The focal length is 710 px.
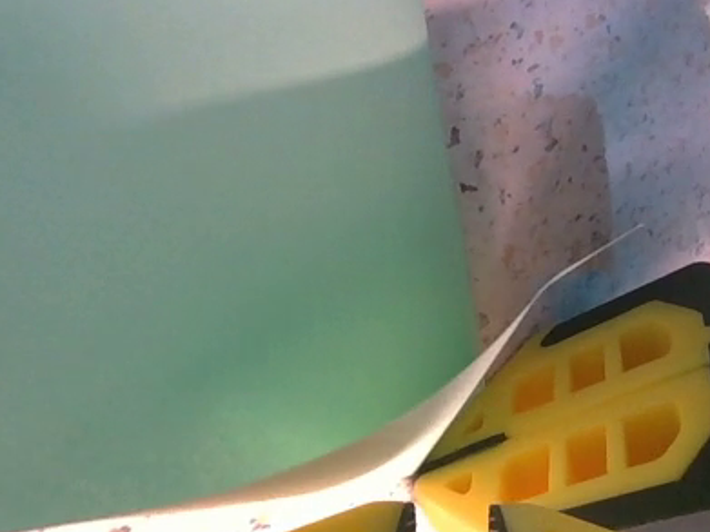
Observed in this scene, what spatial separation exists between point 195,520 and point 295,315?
0.039m

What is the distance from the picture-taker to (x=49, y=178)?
8.2 cm

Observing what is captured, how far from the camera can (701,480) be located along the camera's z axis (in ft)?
0.309

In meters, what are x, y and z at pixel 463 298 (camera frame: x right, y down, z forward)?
(0.020, 0.006, 0.130)

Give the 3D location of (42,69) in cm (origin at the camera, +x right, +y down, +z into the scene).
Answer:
(-3.3, -2.1, 8.0)

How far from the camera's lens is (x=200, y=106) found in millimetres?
89

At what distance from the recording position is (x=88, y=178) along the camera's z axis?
0.276ft

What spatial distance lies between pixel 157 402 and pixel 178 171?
3.1cm

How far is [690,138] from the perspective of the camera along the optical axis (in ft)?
0.506

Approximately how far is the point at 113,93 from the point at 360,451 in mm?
73

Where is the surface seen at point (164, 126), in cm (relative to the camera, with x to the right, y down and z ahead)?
(-2.2, -1.7, 8.7)

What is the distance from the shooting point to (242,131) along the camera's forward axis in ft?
0.305

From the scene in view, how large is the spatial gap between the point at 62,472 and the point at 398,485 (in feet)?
0.215

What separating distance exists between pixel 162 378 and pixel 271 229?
0.024 m

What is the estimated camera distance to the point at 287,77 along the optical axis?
95 mm

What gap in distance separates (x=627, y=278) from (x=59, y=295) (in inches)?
4.82

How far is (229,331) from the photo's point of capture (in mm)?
100

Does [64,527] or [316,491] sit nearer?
[64,527]

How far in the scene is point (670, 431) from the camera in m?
0.108

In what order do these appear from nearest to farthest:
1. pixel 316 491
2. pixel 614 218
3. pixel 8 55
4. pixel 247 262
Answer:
pixel 8 55, pixel 247 262, pixel 316 491, pixel 614 218

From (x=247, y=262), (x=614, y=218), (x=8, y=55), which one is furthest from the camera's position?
(x=614, y=218)

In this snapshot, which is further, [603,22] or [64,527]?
[603,22]

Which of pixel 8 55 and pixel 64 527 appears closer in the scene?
pixel 8 55
